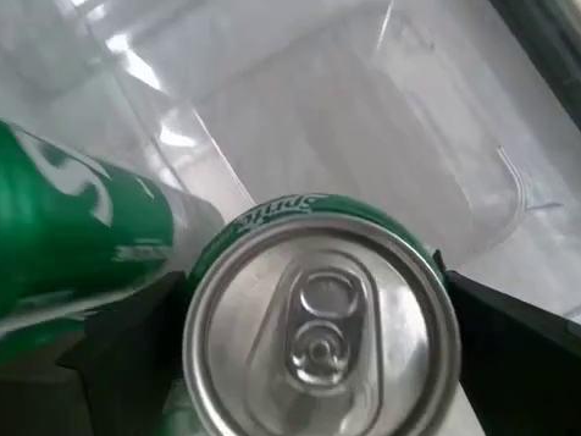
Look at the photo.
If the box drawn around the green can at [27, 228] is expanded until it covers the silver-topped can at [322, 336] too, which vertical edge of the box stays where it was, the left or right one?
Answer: left
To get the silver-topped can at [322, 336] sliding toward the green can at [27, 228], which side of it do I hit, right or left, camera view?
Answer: right
